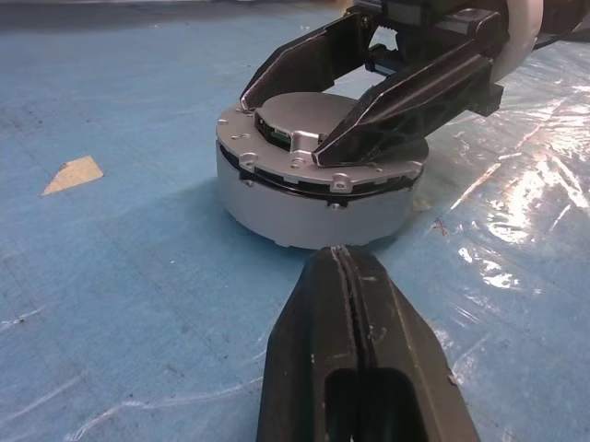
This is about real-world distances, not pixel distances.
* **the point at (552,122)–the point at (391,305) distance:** 35.4 centimeters
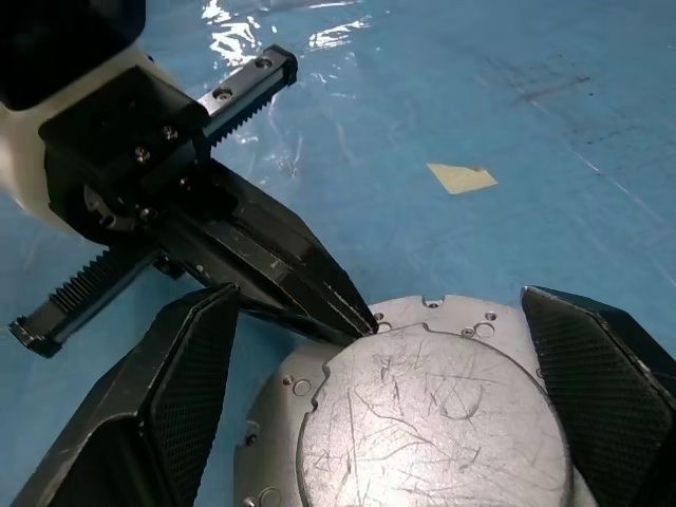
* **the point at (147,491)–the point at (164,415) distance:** 1.1 centimeters
